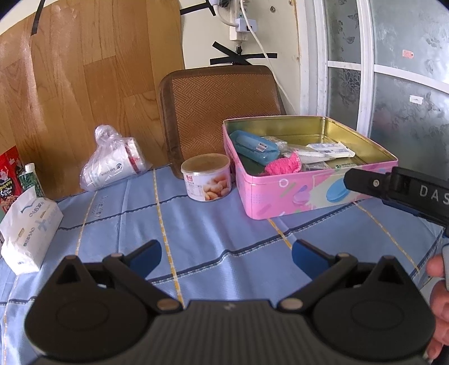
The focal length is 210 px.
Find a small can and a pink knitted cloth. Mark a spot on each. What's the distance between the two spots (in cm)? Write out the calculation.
Small can: pixel (206, 177), depth: about 32.8 cm
Pink knitted cloth: pixel (283, 166), depth: about 32.6 cm
Offset in the image plane: about 12.5 cm
Depth offset = 32.8 - 32.6 = 0.2 cm
Total distance = sqrt(offset in the image plane^2 + depth offset^2) = sqrt(12.5^2 + 0.2^2) = 12.5 cm
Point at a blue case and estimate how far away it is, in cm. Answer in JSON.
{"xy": [254, 147], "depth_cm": 43.1}
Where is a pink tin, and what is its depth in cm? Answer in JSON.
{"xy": [295, 194], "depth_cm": 28.3}
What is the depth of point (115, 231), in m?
0.300
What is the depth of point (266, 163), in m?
0.420
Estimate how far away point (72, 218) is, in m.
0.335
